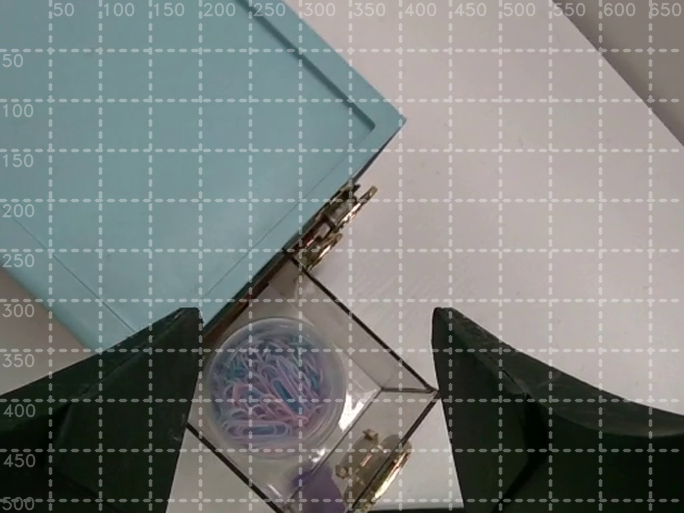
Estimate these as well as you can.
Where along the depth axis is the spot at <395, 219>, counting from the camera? Approx. 0.390 m
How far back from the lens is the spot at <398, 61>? Approx. 0.423 m
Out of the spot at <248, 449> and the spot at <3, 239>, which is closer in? The spot at <3, 239>
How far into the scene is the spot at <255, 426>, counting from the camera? Approx. 0.214 m
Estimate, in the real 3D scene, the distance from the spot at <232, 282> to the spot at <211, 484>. Approx. 0.177 m
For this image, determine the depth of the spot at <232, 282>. Approx. 0.200 m
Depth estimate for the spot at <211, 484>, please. Approx. 0.315 m
